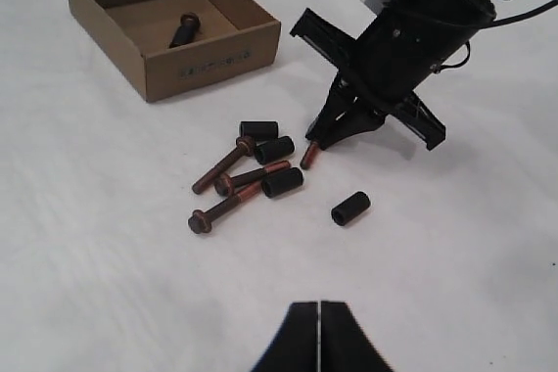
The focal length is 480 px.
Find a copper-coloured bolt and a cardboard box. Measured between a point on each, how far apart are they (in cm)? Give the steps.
Copper-coloured bolt: pixel (314, 149), depth ≈ 43.5 cm
Cardboard box: pixel (142, 59), depth ≈ 39.5 cm
Difference in the image plane ≈ 15.5 cm
Depth difference = 43.5 − 39.5 = 4.0 cm
Total distance = √(difference in the image plane² + depth difference²) = √(15.5² + 4.0²) = 16.0 cm
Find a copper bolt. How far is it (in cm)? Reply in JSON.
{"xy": [245, 144], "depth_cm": 41.7}
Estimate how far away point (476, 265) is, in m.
0.413
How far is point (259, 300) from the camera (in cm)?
34.8
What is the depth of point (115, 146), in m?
0.395
